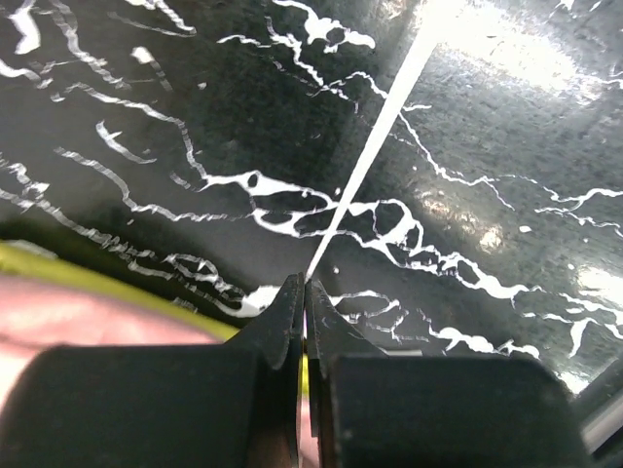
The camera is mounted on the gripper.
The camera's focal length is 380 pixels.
Question: How far does the camera sit from the point at <409, 39>, in millimetres? Reply in plain English.
Answer: It's about 139 mm away.

Question: Can you tell how far the point at <181, 194> is from the camera, in millimetres? Reply in plain English.
Answer: Around 174 mm.

Question: Distance from camera: which is greater, the point at <282, 353> or the point at <349, 203>? Reply in plain English.
Answer: Farther: the point at <349, 203>

Question: how far is it the point at <511, 162> to the point at <181, 194>
I need it in millimetres. Reply in plain English.
Answer: About 143 mm apart.

Question: distance the point at <84, 63> and the point at <282, 353>
I need it in millimetres. Reply in plain English.
Answer: Approximately 151 mm.

Question: How far does the camera sit from the point at <511, 162>, in millimetres? Reply in plain English.
Answer: I'd say 154 mm.

